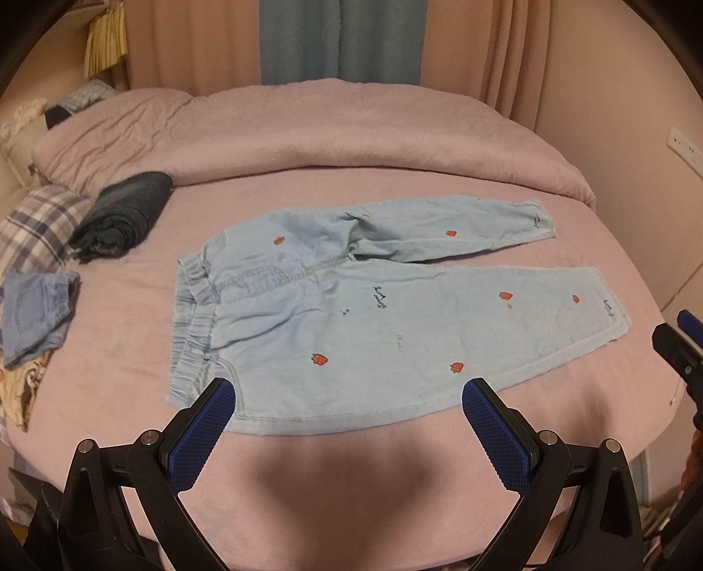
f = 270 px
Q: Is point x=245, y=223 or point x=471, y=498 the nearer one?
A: Point x=471, y=498.
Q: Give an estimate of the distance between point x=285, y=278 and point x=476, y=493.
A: 32.3 cm.
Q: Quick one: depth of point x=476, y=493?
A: 19.3 cm.
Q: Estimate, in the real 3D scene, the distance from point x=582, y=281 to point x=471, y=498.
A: 42.7 cm.
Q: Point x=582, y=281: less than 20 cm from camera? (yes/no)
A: No.
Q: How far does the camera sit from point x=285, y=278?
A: 32.8 cm.
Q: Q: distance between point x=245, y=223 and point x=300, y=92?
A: 77.5 cm.
